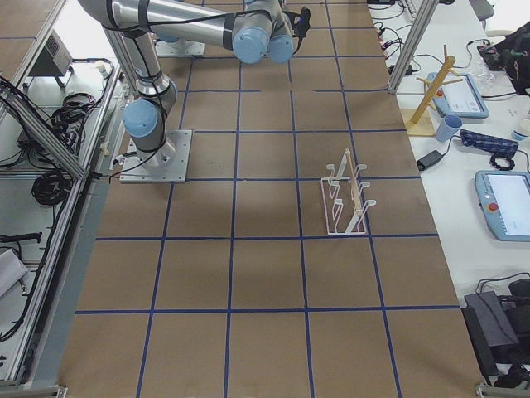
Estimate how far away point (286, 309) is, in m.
0.947
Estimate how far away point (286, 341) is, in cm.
90.0
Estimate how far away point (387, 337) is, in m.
0.902
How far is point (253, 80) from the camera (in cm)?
145.3
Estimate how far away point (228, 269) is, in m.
1.008
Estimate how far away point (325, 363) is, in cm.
87.2
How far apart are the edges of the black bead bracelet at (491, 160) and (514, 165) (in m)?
0.097
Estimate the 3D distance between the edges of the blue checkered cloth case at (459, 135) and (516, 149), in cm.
23.4
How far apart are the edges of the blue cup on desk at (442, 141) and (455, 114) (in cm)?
12.1
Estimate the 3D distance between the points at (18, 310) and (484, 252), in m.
2.138
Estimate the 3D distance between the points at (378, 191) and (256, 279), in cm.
56.3
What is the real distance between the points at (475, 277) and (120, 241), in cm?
123.7
